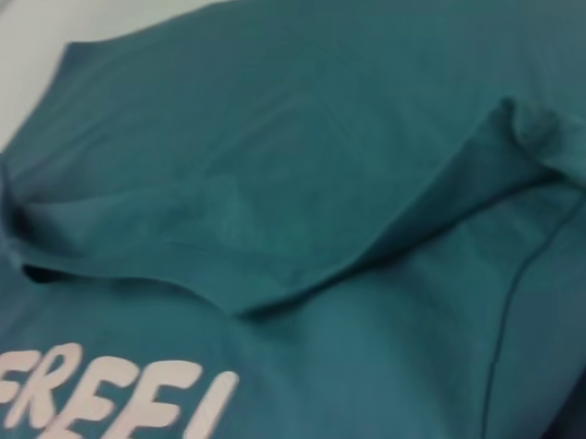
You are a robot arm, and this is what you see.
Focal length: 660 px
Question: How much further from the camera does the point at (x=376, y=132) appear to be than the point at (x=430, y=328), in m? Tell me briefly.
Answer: Approximately 0.105 m.

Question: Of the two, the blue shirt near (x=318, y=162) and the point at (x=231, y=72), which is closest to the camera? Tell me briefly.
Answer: That's the blue shirt near (x=318, y=162).

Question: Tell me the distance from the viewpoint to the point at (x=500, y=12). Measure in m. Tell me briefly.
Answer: That's 0.386 m.

